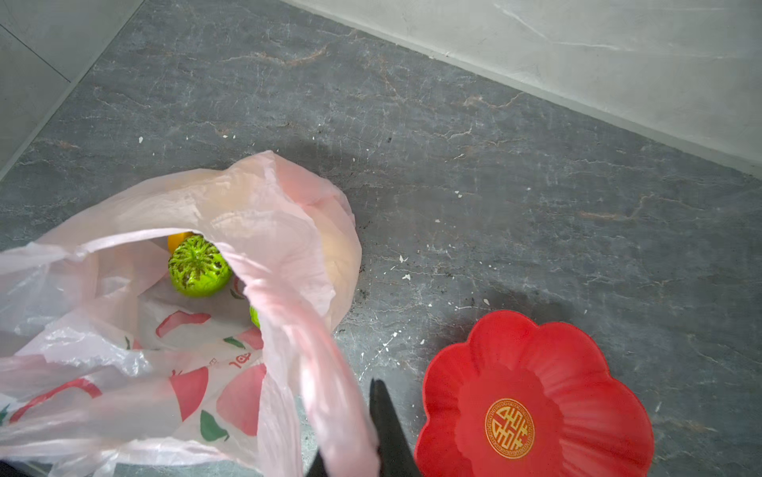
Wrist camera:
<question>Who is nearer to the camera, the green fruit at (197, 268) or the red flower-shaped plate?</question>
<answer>green fruit</answer>
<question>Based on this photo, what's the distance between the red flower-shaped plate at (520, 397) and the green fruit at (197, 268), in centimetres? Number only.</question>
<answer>40.8</answer>
